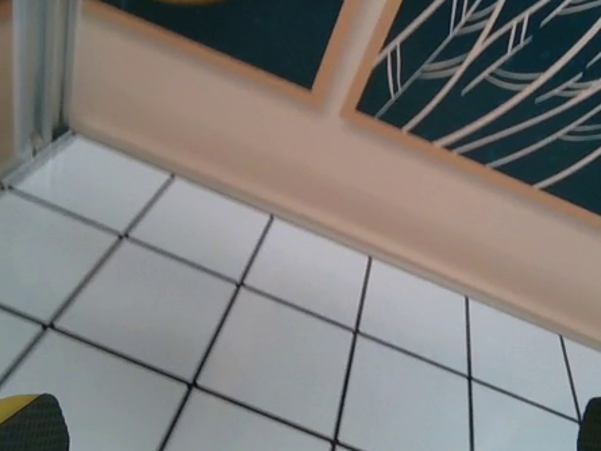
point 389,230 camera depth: 21 inches
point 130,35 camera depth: 19 inches
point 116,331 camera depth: 14 inches
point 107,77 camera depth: 20 inches
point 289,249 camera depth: 19 inches
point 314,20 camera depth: 17 inches
